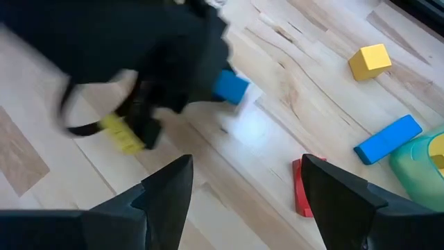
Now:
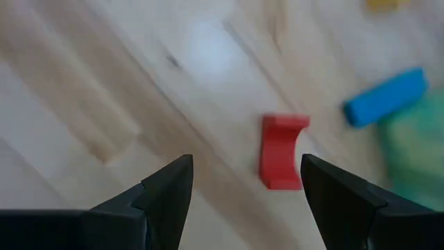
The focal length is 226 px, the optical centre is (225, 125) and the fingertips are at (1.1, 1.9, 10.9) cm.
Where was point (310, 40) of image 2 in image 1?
[317, 106]
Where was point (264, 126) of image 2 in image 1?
[294, 169]
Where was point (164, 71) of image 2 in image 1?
[218, 138]
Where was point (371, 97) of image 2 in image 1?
[374, 139]
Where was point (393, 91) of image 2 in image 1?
[392, 133]
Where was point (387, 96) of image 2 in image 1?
[388, 137]
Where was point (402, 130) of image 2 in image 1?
[407, 162]
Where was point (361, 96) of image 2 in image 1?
[367, 140]
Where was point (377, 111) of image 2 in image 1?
[382, 149]
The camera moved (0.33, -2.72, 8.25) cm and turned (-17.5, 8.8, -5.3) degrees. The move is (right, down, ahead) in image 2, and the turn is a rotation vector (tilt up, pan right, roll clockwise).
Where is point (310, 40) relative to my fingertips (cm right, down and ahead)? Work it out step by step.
Match in image 1: (317, 106)
Lens distortion: small
With the camera's turn undone = (317, 106) rotated by (17.5, -8.8, 5.3) degrees = (288, 43)
Shift in x = 288 − 310 = -22 px
Pixels from centre = 288 − 225 = 63 px
Depth = (focal length × move right − pixels from centre × move ahead) ÷ shift = (226 × 0.33 − 63 × 8.25) ÷ (-22) = (74.58 − 519.75) ÷ (-22) = -445.17 ÷ (-22) = 20.2 cm
Right of the camera = (x − centre x) × depth ÷ focal length = (310 − 225) × 20.2 ÷ 226 = 7.6 cm
Down from the camera = (y − centre y) × depth ÷ focal length = (40 − 125) × 20.2 ÷ 226 = -7.6 cm
Offset = (right, down, depth) − fingertips = (7.6, -7.6, 20.2) − (1.1, 1.9, 10.9) = (6.5, -9.5, 9.3) cm
Between the fingers? no
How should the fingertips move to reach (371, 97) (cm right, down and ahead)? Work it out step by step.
Match in image 1: (374, 139)
Lens distortion: small
With the camera's turn undone = (374, 139) rotated by (17.5, -8.8, 5.3) degrees = (332, 82)
Shift in x = 332 − 371 = -39 px
Pixels from centre = 332 − 225 = 107 px
Depth = (focal length × move right − pixels from centre × move ahead) ÷ shift = (226 × 0.33 − 107 × 8.25) ÷ (-39) = (74.58 − 882.75) ÷ (-39) = -808.17 ÷ (-39) = 20.7 cm
Right of the camera ≈ 13.6 cm
Down from the camera ≈ -2.6 cm
Offset = (right, down, depth) − fingertips = (13.6, -2.6, 20.7) − (1.1, 1.9, 10.9) = (12.5, -4.5, 9.8) cm
Between the fingers? no
